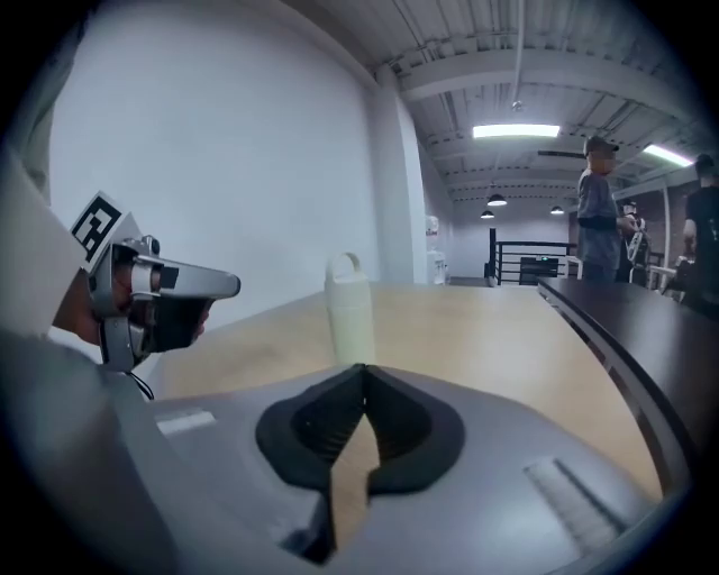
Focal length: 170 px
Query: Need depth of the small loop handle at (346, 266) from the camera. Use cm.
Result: The depth of the small loop handle at (346, 266) is 104.6 centimeters.
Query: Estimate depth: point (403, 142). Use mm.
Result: Point (403, 142) sits 1173 millimeters from the camera.
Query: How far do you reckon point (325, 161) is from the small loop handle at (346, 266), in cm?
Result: Point (325, 161) and the small loop handle at (346, 266) are 63.9 centimeters apart.
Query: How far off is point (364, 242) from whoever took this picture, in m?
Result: Point (364, 242) is at a depth of 1.200 meters.
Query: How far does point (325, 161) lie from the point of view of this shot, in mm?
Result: From where the picture was taken, point (325, 161) is about 826 millimeters away.
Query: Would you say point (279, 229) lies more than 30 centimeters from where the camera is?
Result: Yes.
